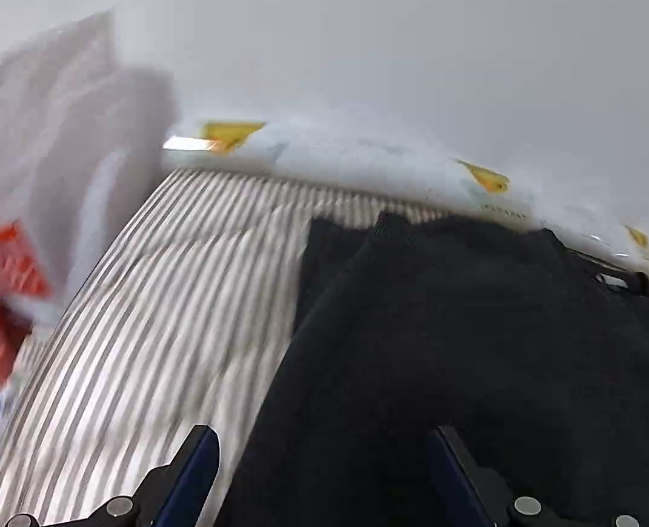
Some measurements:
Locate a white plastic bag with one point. (x=45, y=127)
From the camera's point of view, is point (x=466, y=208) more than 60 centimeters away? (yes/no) No
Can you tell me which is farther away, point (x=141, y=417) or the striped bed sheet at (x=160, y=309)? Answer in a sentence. Between point (x=141, y=417) and the striped bed sheet at (x=160, y=309), the one lying at greater depth is the striped bed sheet at (x=160, y=309).
